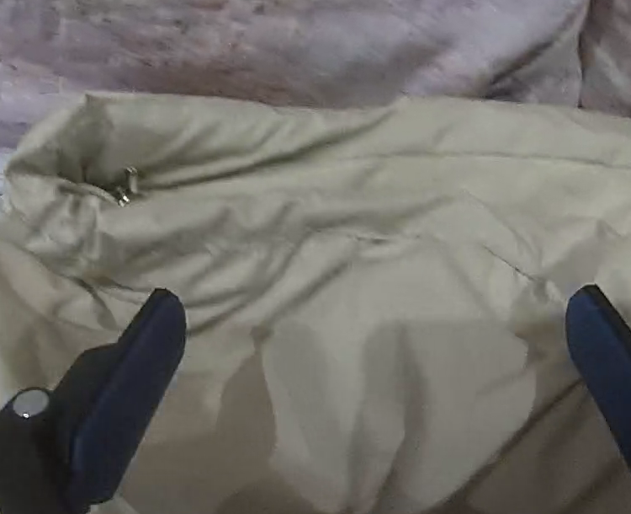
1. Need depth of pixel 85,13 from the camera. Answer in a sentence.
It's 19.2 centimetres away.
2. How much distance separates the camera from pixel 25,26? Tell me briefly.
20.0 centimetres, roughly.
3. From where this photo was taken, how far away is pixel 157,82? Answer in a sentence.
It's roughly 23.2 centimetres from the lens.
